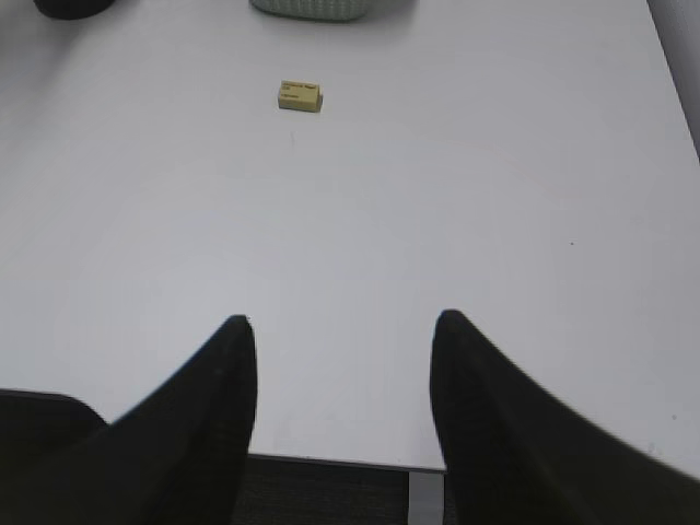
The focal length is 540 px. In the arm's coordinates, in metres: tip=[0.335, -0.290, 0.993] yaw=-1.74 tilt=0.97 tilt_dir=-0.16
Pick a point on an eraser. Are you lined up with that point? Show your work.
Eraser: pixel (298, 95)
Going straight down, the gripper lands at: (346, 482)
Gap right in the image ≈ -0.036 m
Gap up in the image ≈ 0.286 m
Image right, in the arm's axes = (cos(yaw), sin(yaw)) = (cos(-1.74), sin(-1.74)) = (-0.168, -0.986)
Image up, in the arm's axes = (-sin(yaw), cos(yaw)) = (0.986, -0.168)
Move = gap right * image right + gap up * image up = -0.036 * (-0.168, -0.986) + 0.286 * (0.986, -0.168) = (0.288, -0.013) m
Goal = tip + move = (0.335, -0.290) + (0.288, -0.013) = (0.623, -0.303) m
Length of the move = sqrt(0.288^2 + (-0.013)^2) = 0.288 m
Lined up (within 0.02 m)? 0.288 >= 0.02, so no
